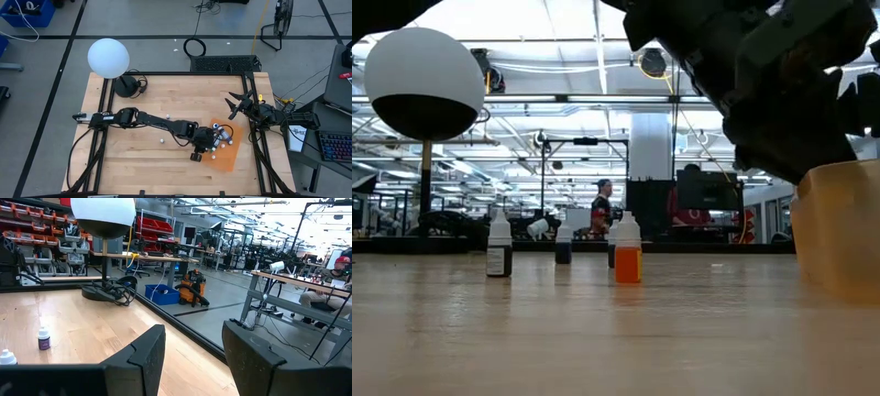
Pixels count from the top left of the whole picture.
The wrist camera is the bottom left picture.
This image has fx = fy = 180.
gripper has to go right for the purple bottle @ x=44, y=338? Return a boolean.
False
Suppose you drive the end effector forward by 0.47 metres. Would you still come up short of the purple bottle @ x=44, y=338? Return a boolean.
False
